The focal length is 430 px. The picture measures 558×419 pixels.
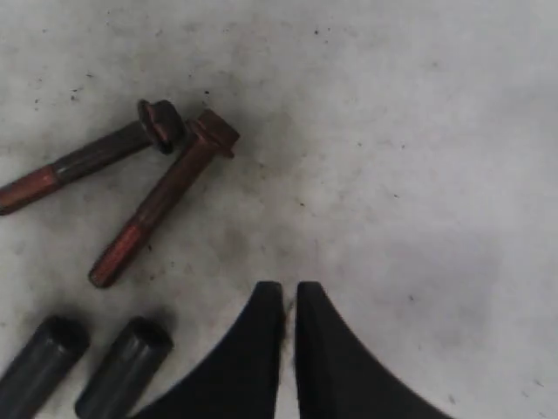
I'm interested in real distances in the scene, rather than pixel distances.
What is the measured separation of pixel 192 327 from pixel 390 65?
13.1cm

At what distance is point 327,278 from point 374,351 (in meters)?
0.033

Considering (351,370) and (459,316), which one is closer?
(351,370)

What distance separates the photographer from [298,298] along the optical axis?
10.3 centimetres

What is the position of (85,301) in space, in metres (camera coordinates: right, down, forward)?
(-0.076, 0.043, 0.169)

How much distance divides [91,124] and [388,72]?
0.121 m

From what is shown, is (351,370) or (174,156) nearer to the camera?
(351,370)

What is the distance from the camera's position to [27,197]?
0.544 ft

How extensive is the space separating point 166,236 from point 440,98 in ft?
0.405

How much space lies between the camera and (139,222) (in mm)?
163

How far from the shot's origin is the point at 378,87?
17.5 centimetres

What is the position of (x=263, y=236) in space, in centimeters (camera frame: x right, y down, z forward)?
(-0.6, 1.8, 17.1)

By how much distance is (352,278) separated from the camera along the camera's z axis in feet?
0.560

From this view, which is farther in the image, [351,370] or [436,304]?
[436,304]

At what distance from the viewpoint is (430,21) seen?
17.7 cm

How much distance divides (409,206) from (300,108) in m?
0.059

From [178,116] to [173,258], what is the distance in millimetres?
56

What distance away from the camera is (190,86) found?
0.174 meters

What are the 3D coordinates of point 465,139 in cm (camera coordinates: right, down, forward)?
(7.5, -2.1, 17.4)

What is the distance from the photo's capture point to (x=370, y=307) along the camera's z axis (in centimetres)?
17.0

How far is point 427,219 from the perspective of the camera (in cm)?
17.2
